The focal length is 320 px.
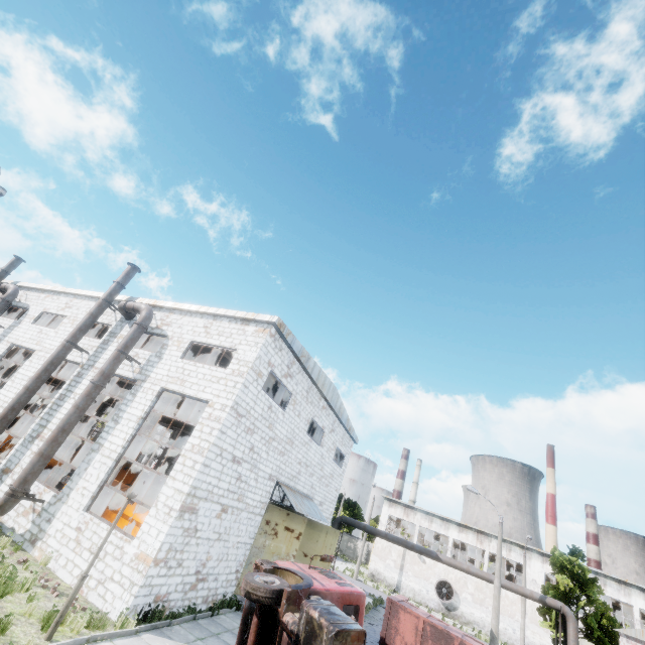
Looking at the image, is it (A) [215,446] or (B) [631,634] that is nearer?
(A) [215,446]

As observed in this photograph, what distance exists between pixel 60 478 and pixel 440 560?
86.8ft

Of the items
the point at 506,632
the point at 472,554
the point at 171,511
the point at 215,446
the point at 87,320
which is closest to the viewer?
the point at 171,511

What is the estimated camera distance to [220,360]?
75.7 feet

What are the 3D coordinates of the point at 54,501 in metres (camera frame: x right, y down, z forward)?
(-10.50, 7.02, 12.66)

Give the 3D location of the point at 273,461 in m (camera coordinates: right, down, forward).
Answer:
(-2.51, 7.12, 16.56)

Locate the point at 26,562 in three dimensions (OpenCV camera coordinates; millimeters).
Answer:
(-9982, 8111, 10883)

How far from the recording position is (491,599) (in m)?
36.8

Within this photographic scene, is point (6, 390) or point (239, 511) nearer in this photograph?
point (239, 511)

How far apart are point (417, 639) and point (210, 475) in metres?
8.53

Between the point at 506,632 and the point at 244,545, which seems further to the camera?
the point at 506,632

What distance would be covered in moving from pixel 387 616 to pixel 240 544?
716cm

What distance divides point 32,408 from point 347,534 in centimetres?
7643

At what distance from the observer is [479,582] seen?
3788 cm

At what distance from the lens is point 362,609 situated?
9289 millimetres

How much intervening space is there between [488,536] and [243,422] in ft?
137

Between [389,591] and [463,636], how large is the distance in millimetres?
34290

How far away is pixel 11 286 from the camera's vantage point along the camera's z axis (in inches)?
868

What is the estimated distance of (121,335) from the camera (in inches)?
693

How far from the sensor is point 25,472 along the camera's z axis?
40.4ft

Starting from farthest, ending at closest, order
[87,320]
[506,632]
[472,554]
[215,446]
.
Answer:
[472,554], [506,632], [87,320], [215,446]

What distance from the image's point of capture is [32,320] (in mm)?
21047

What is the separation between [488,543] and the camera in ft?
130
